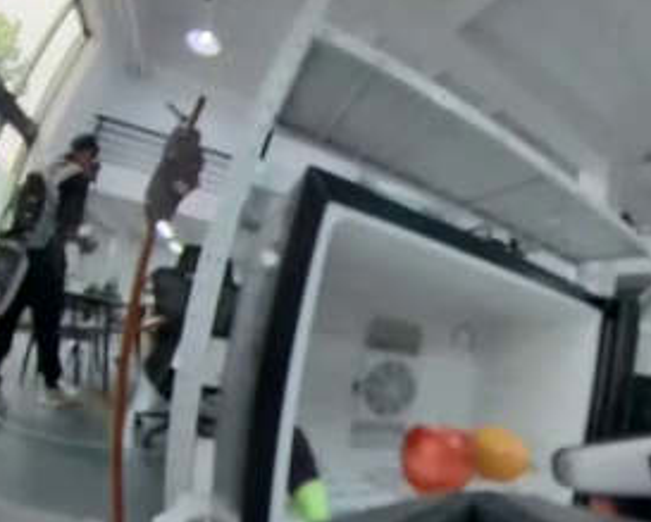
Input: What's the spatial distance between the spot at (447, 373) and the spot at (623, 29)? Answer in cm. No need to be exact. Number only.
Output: 202
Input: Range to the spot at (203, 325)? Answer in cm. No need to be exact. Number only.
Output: 73
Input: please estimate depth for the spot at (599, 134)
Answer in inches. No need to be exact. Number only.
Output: 76
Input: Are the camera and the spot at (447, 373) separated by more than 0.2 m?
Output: yes
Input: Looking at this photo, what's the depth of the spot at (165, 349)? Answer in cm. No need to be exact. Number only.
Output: 192
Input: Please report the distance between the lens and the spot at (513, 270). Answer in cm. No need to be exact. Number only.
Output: 32
